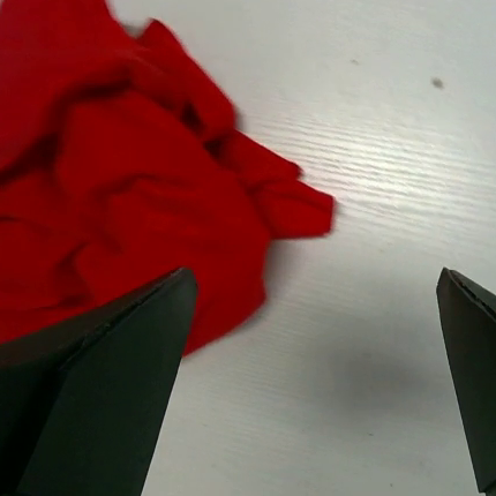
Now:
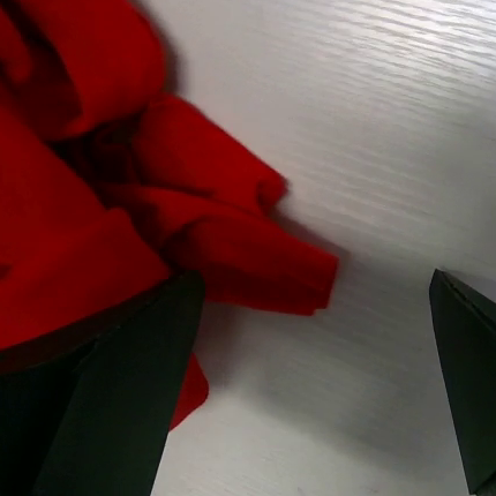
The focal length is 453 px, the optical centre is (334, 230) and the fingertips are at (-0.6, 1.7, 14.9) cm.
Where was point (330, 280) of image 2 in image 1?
[330, 212]
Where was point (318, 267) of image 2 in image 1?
[322, 203]
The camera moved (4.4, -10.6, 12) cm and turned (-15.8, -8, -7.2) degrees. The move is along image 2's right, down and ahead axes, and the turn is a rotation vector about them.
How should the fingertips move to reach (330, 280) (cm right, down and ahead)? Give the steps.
Match in image 1: (330, 212)
Lens distortion: small
Corrected for the turn = (330, 212) rotated by (15.8, 8, 7.2) degrees = (406, 85)
Shift in y = 85 - 280 = -195 px
Pixels from centre = 85 - 230 = -145 px
Depth = (focal length * move down - pixels from centre * move ahead) / shift = (453 * (-10.6) - (-145) * 12) / (-195) = (-4801.8 - (-1740)) / (-195) = -3061.8 / (-195) = 15.7 cm
Right of the camera = (x - centre x) * depth / focal length = (330 - 334) * 15.7 / 453 = -0.1 cm
Down from the camera = (y - centre y) * depth / focal length = (280 - 230) * 15.7 / 453 = 1.7 cm
From the fingertips = (right, down, depth) - fingertips = (-0.1, 1.7, 15.7) - (-0.6, 1.7, 14.9) = (0.5, 0.0, 0.8) cm
Would closing now pinch that exact spot? yes
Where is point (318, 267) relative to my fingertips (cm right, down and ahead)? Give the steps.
Match in image 1: (322, 203)
Lens distortion: small
Corrected for the turn = (322, 203) rotated by (15.8, 8, 7.2) degrees = (399, 74)
Shift in y = 74 - 267 = -193 px
Pixels from centre = 74 - 230 = -156 px
Depth = (focal length * move down - pixels from centre * move ahead) / shift = (453 * (-10.6) - (-156) * 12) / (-193) = (-4801.8 - (-1872)) / (-193) = -2929.8 / (-193) = 15.2 cm
Right of the camera = (x - centre x) * depth / focal length = (318 - 334) * 15.2 / 453 = -0.5 cm
Down from the camera = (y - centre y) * depth / focal length = (267 - 230) * 15.2 / 453 = 1.2 cm
From the fingertips = (right, down, depth) - fingertips = (-0.5, 1.2, 15.2) - (-0.6, 1.7, 14.9) = (0.1, -0.5, 0.3) cm
Would closing now pinch that exact spot? maybe
